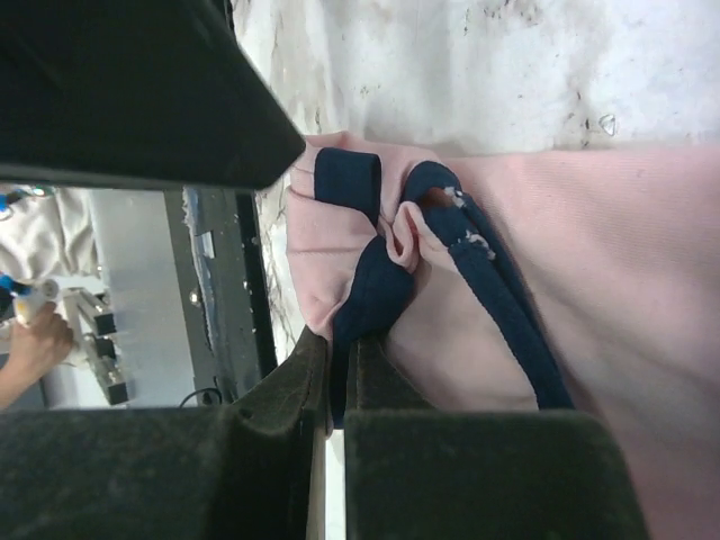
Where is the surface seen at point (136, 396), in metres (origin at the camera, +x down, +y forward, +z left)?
(0.174, 0.614, 0.317)

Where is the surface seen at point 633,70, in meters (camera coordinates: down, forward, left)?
(-0.036, 0.079, -0.049)

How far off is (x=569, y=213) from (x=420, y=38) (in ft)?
0.210

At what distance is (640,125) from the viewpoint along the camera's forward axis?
0.260 ft

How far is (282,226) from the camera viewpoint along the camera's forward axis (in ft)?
0.637

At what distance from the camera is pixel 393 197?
0.371 feet

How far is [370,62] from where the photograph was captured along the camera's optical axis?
0.434 feet

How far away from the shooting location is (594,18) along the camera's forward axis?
3.24 inches

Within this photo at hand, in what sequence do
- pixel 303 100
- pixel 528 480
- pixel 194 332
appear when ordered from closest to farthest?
pixel 528 480, pixel 303 100, pixel 194 332

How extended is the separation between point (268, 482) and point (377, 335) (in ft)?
0.254

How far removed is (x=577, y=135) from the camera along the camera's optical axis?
8.9 cm

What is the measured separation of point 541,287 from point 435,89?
2.32 inches

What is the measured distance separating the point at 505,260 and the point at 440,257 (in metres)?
0.016

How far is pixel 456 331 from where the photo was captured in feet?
0.360

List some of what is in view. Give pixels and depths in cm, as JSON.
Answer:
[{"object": "pink underwear", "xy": [585, 281], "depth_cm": 8.4}]

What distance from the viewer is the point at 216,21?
0.210 feet

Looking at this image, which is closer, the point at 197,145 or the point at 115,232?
the point at 197,145

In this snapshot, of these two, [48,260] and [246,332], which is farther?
[48,260]
